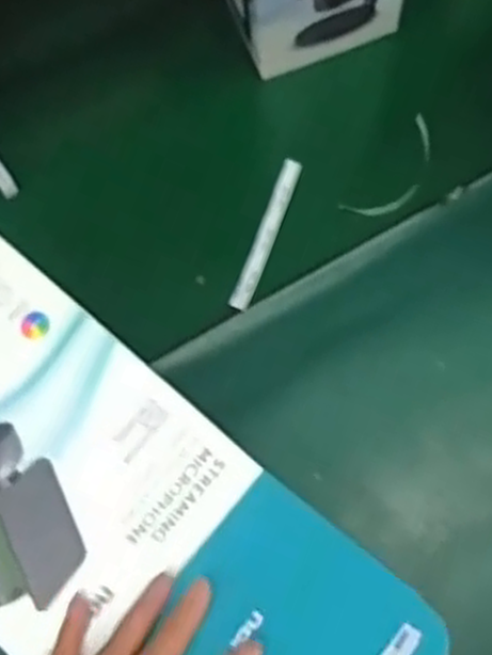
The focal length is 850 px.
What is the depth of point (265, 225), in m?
0.603
